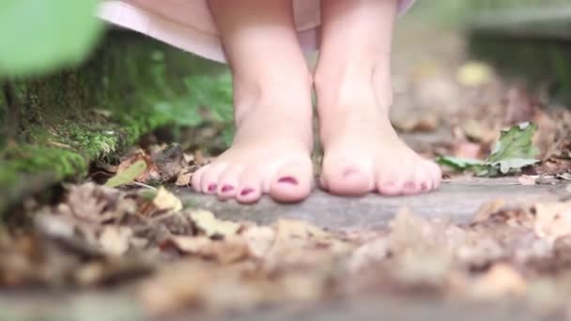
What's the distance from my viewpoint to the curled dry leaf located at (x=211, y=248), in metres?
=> 0.757
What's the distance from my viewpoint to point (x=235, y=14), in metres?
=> 0.920
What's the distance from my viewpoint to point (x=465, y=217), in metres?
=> 0.820
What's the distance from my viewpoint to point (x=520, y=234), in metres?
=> 0.794
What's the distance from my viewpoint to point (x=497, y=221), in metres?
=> 0.817
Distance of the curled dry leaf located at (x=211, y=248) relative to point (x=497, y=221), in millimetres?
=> 193
